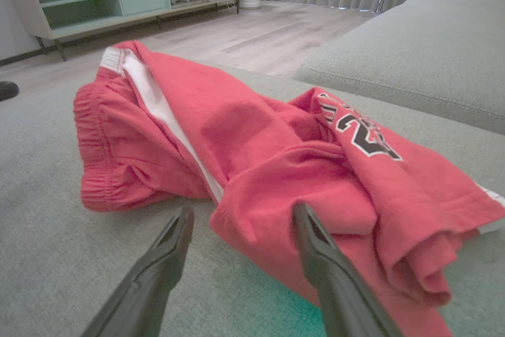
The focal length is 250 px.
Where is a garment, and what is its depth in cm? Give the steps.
Location: (280, 157)
Edges: (76, 93), (456, 257)
Span in the image = sqrt((456 - 76)^2 + (257 - 93)^2) = 414 px
Real span ≈ 20.6 cm
Depth = focal length * real span / span in the image = 250 * 20.6 / 414 = 12.4 cm
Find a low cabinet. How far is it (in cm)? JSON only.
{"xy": [82, 10], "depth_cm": 171.7}
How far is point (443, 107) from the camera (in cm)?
39.4
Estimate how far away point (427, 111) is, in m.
0.406
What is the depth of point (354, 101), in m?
0.298
